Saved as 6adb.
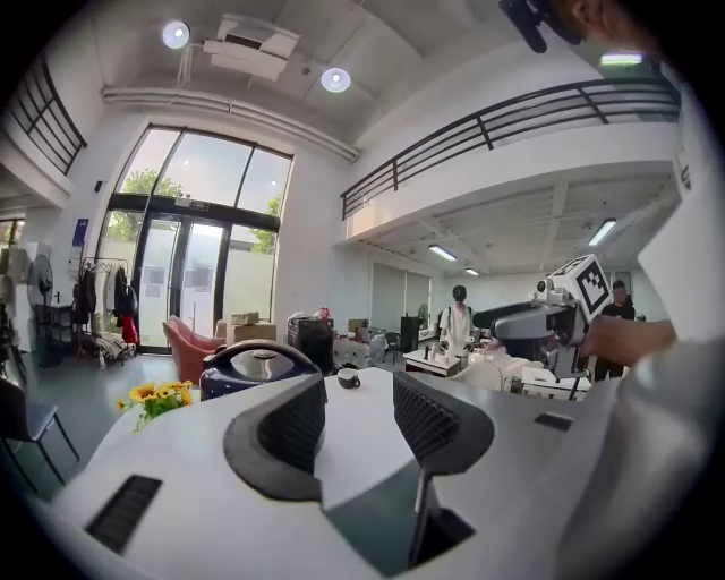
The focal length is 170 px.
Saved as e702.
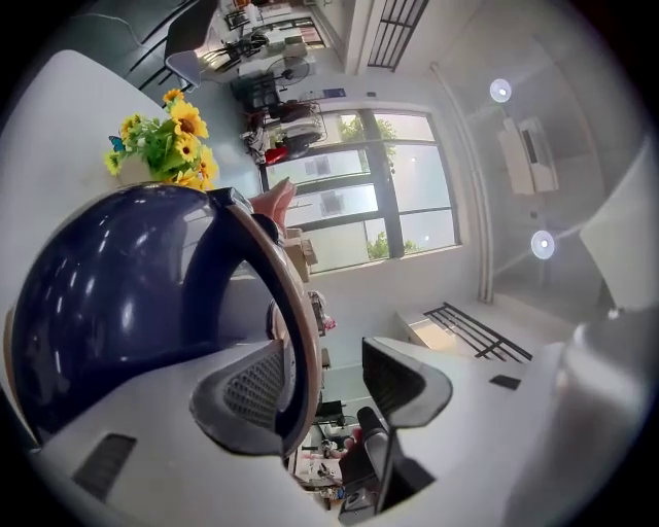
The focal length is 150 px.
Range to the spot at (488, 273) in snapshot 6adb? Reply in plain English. Measured from the camera, the spot at (488, 273) in snapshot 6adb is 5.2 m away.
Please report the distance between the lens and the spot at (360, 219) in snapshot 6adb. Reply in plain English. The distance from the camera to the spot at (360, 219) in snapshot 6adb comes out to 3.0 m.
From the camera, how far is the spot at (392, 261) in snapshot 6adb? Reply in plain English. The camera is separated from the spot at (392, 261) in snapshot 6adb by 4.8 m.
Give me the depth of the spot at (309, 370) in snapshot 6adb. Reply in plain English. The image puts the spot at (309, 370) in snapshot 6adb at a depth of 0.4 m.
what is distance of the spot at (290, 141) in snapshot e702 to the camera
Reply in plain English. The distance from the camera to the spot at (290, 141) in snapshot e702 comes out to 2.3 m.
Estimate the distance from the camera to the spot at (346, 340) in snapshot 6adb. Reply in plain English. From the lens, the spot at (346, 340) in snapshot 6adb is about 3.1 m away.
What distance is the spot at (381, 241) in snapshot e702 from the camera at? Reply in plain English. From where the picture was taken, the spot at (381, 241) in snapshot e702 is about 3.2 m away.
